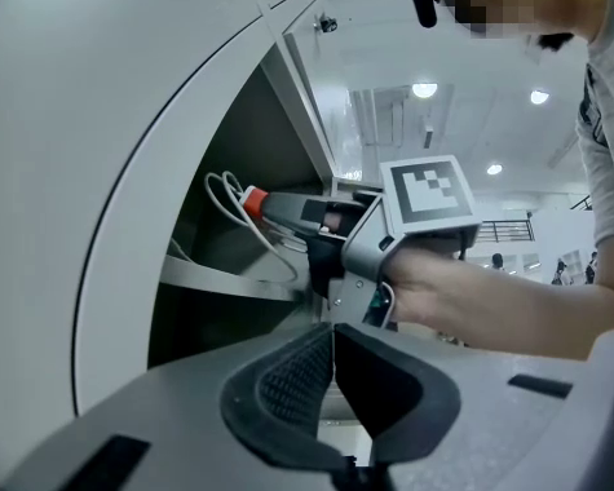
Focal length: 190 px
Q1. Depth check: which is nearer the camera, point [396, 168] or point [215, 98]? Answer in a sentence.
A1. Point [215, 98] is closer.

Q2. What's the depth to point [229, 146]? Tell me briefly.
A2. Somewhere near 0.325m.

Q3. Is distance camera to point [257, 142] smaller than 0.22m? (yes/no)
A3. No.

